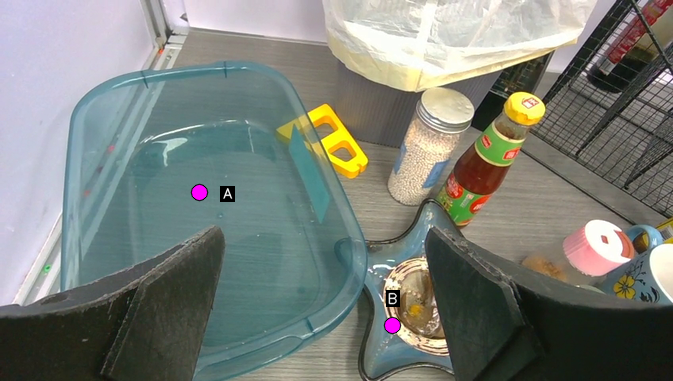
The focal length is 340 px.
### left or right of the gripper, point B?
right

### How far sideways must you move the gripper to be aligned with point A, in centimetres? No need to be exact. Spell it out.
seventeen centimetres left

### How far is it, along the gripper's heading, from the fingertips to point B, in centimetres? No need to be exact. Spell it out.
four centimetres

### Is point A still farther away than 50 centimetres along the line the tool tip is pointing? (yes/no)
no

